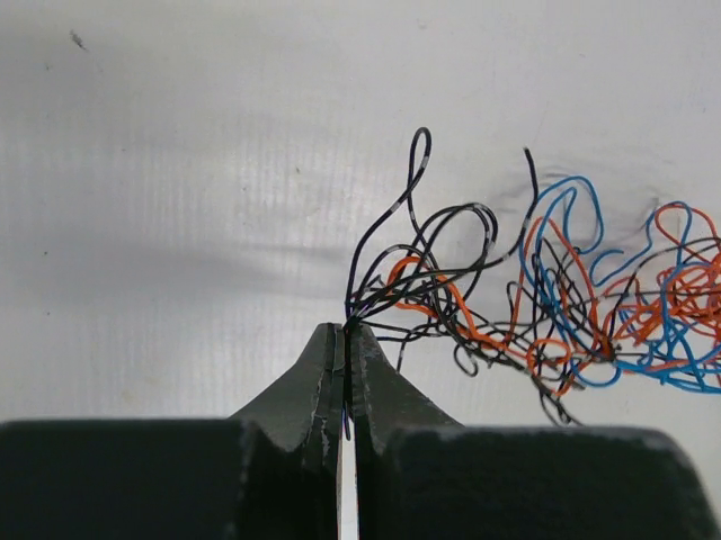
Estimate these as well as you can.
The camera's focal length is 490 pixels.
The spot at pixel 286,322 vs the spot at pixel 110,30: is the first one nearer the camera? Write 1 for yes and 0 for no. 0
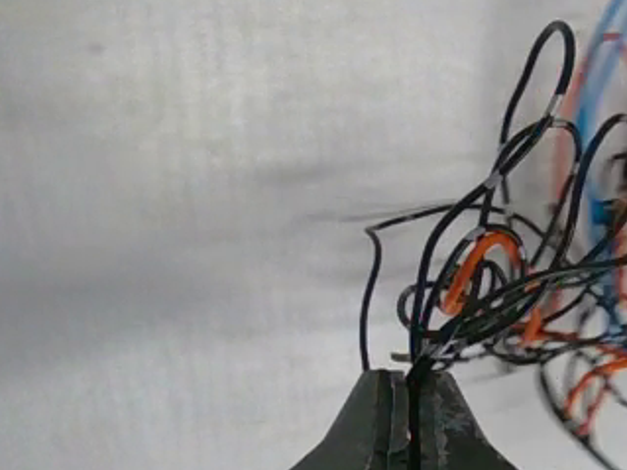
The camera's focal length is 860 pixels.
The spot at pixel 52,46 vs the spot at pixel 484,233: is the first one nearer the camera? Write 1 for yes and 0 for no. 1
